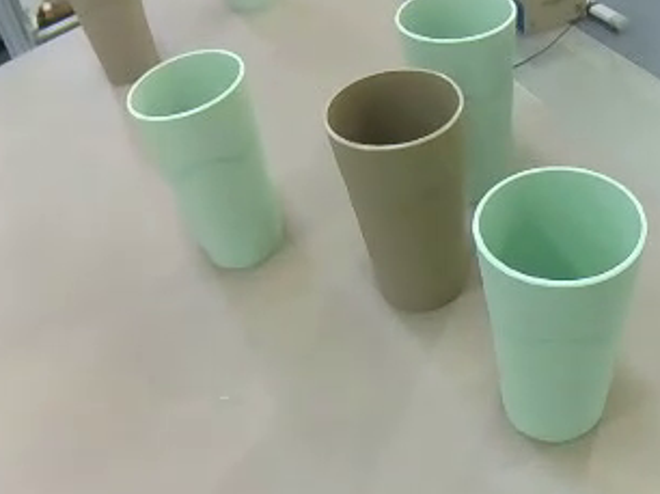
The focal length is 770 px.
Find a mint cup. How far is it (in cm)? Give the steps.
Location: (559, 234)
Edge pixels: (483, 287), (624, 318)
Span in pixels = √((624 − 483)² + (318 − 287)²) = 144 px
True span ≈ 7.4 cm
Depth = focal length × true span / span in pixels = 770 × 7.4 / 144 = 39.6 cm
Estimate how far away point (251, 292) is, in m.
0.600
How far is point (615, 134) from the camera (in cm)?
204.7
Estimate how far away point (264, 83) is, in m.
0.794
